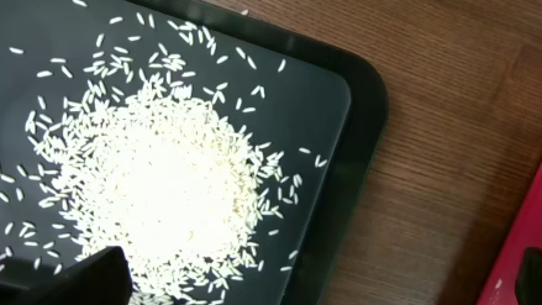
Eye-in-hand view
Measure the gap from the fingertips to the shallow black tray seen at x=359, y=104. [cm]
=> 12.8
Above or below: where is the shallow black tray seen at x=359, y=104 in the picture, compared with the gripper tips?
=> above
